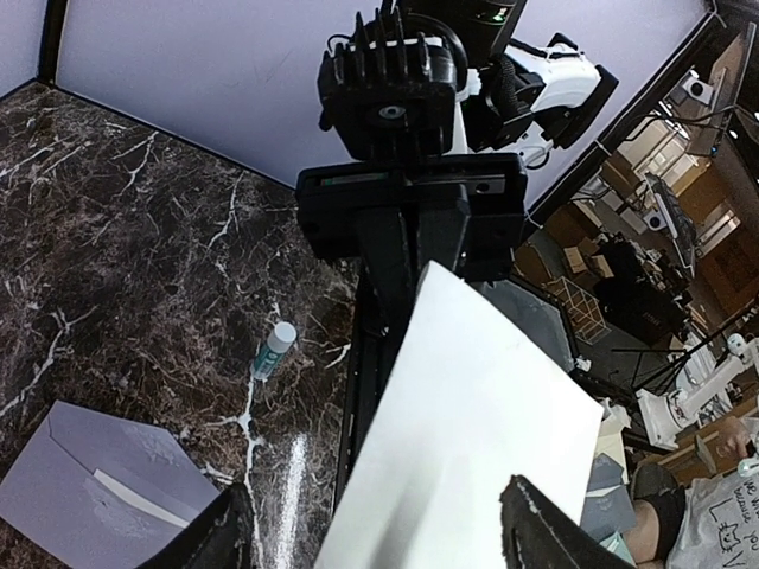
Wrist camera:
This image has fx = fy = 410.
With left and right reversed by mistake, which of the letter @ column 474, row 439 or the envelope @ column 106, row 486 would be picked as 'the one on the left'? the letter
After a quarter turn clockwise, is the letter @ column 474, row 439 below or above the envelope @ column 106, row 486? below
